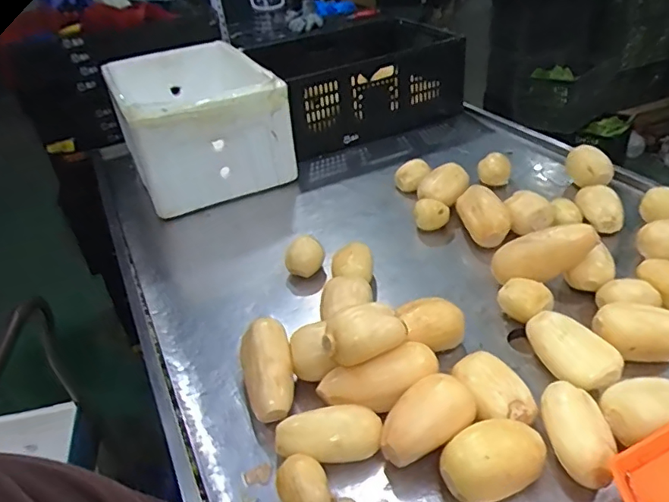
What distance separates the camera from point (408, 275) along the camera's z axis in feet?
3.238

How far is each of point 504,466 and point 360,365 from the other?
0.709 ft

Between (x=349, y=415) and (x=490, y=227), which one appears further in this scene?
(x=490, y=227)

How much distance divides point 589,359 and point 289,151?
81.0 cm

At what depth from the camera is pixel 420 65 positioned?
4.839ft

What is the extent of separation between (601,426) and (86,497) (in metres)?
0.600

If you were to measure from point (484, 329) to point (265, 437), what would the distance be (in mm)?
379

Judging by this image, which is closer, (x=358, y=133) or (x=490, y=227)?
(x=490, y=227)

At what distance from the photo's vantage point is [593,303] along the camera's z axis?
0.871m

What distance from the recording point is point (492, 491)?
0.597m

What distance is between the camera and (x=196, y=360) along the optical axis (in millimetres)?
851

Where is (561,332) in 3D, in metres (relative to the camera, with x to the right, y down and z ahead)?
(0.323, 0.116, 0.748)

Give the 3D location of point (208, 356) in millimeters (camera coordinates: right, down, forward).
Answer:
(-205, 172, 855)

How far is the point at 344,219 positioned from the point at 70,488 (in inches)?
38.78

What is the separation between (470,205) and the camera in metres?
1.088

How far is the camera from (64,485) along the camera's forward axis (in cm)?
19.3

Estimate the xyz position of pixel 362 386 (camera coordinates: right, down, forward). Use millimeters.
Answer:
(38, 183, 710)

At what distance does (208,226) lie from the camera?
3.950ft

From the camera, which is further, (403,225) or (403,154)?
(403,154)

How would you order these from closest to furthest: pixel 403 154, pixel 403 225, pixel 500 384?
pixel 500 384
pixel 403 225
pixel 403 154

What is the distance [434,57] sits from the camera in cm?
147.5

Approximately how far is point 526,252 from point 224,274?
0.570m

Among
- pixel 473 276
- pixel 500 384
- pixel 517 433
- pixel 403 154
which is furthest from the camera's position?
pixel 403 154
